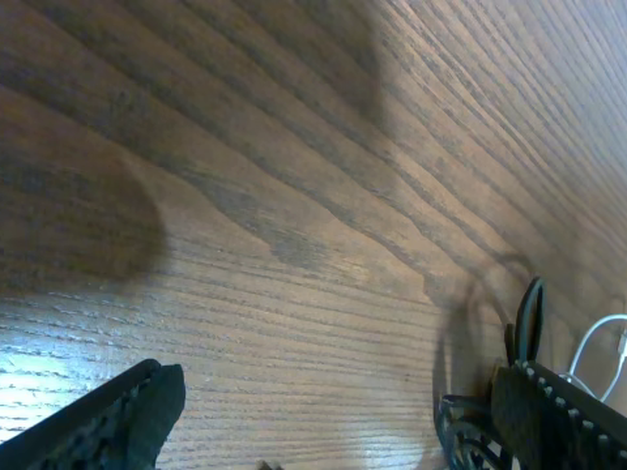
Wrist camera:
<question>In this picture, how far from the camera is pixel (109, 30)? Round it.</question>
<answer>About 4 inches.</answer>
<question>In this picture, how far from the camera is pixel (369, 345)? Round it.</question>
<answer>About 7 inches.</answer>
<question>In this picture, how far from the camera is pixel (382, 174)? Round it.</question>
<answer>About 6 inches.</answer>
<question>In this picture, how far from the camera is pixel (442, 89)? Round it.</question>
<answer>About 6 inches.</answer>
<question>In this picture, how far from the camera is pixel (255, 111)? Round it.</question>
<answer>About 5 inches.</answer>
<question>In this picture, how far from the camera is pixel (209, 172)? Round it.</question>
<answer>About 5 inches.</answer>
